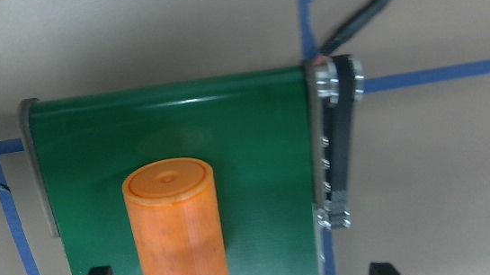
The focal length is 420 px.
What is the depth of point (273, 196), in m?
0.24
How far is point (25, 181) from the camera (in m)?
0.32
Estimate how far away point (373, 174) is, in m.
0.31
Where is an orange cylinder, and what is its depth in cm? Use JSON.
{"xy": [171, 192], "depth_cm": 19.2}
